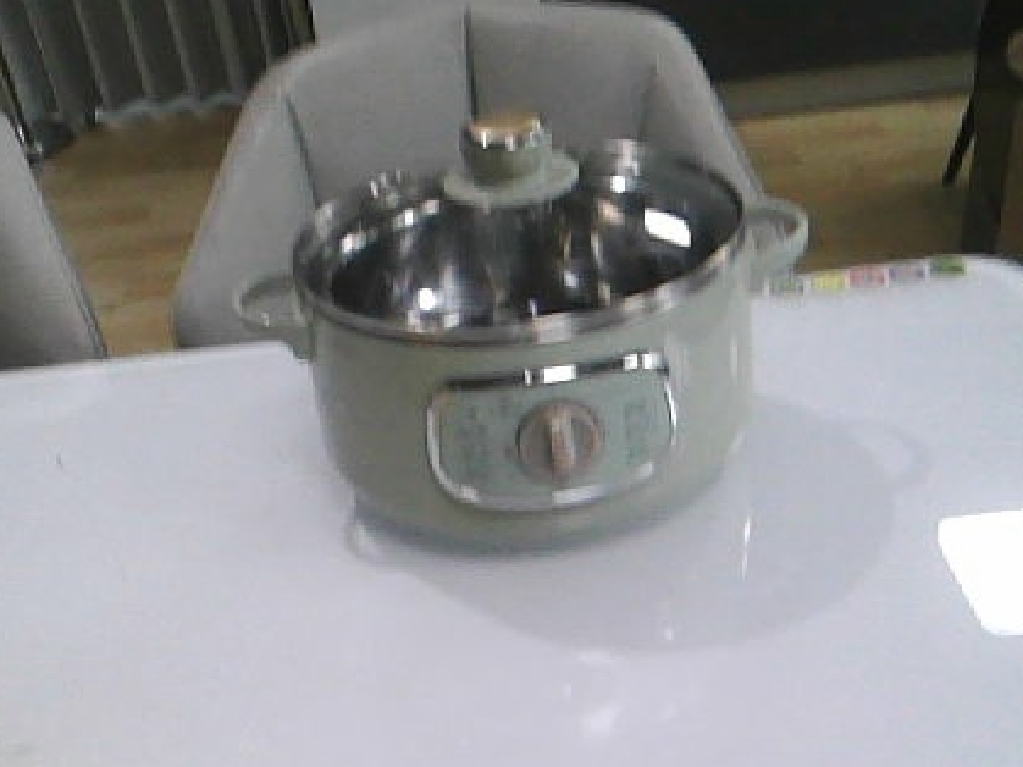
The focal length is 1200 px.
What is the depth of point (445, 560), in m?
0.644
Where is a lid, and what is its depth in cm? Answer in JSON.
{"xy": [531, 240], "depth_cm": 61.6}
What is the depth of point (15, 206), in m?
0.883
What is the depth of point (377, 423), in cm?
59.5
